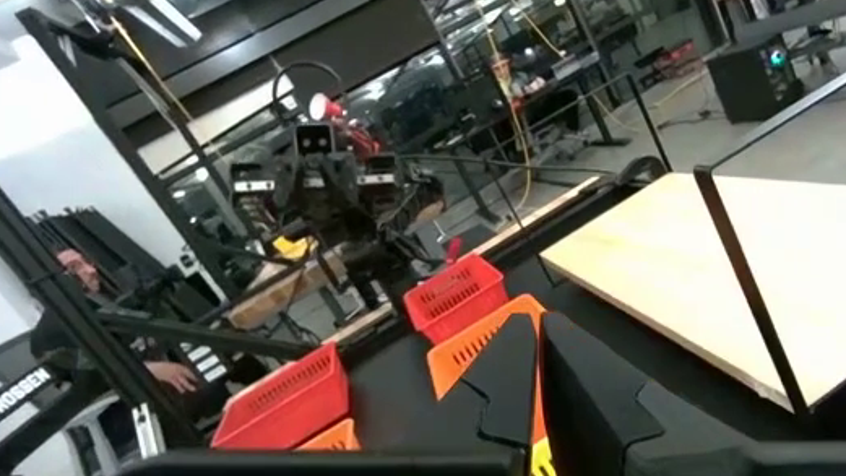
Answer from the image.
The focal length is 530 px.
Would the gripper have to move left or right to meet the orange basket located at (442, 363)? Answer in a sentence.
The orange basket located at (442, 363) is positioned to the gripper's left.
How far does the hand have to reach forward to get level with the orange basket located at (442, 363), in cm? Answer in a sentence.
For the fingertips to be even with the orange basket located at (442, 363), the arm must advance 37.1 centimetres.
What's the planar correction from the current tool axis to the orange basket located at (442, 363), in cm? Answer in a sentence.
To line the gripper up with the orange basket located at (442, 363) in its own frame, it should move 6.6 centimetres to the left and 23.6 centimetres down.
